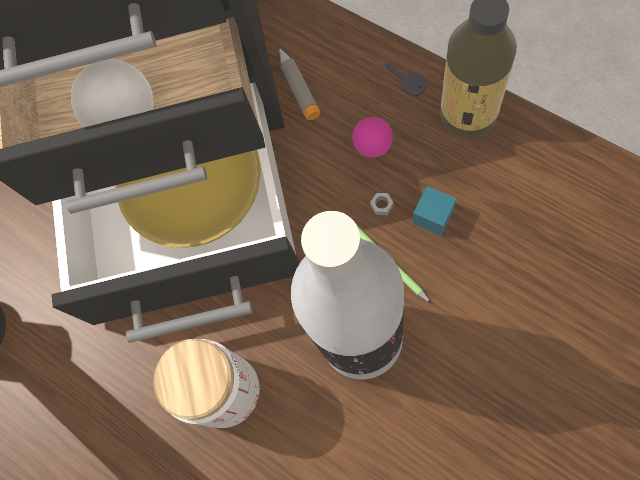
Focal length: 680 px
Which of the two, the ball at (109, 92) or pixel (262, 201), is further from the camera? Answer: pixel (262, 201)
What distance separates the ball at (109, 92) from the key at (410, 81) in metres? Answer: 0.311 metres
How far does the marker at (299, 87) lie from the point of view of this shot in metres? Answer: 0.698 metres
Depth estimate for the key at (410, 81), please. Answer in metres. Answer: 0.701 metres
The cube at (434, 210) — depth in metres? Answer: 0.627 metres
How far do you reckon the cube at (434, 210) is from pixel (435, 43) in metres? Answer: 0.910 metres
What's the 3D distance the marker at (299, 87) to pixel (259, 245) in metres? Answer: 0.210 metres
